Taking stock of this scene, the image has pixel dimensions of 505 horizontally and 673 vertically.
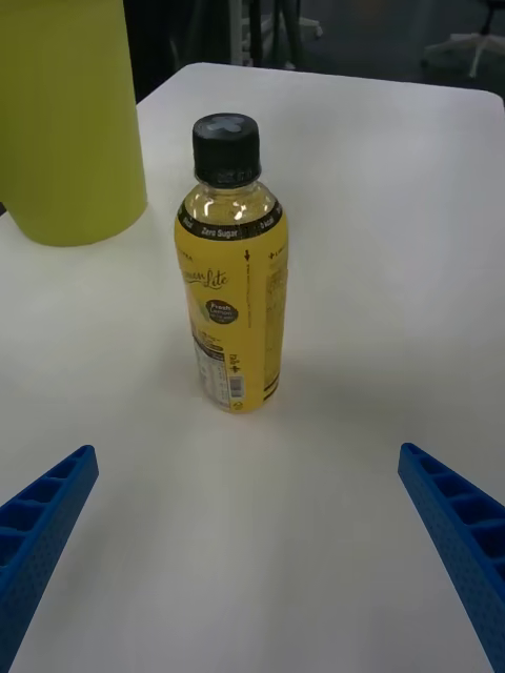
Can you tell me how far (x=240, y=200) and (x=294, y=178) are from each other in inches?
15.25

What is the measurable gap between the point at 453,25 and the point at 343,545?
4.172 m

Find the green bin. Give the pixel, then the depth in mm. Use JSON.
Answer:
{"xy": [68, 127], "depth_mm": 365}

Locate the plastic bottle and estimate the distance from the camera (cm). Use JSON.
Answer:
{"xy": [228, 304], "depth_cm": 22.6}

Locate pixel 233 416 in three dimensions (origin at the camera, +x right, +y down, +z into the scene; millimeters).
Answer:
(-14, 61, 323)

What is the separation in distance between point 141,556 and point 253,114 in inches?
26.36

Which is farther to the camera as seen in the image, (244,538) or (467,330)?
(467,330)

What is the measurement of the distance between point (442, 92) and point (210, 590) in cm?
85.7

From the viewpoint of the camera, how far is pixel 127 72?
396 mm

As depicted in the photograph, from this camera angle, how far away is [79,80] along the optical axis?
345 mm

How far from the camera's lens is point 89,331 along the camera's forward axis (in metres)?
0.380

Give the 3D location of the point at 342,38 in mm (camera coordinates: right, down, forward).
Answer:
(698, -2291, 3120)

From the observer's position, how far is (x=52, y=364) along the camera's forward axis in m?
0.356

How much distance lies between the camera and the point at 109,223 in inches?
18.11

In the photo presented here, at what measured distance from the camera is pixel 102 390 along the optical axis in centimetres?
33.9

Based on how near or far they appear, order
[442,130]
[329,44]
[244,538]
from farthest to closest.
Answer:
[329,44]
[442,130]
[244,538]

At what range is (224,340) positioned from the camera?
0.826ft

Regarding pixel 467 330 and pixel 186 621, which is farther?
pixel 467 330

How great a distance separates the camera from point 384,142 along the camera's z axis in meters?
0.614
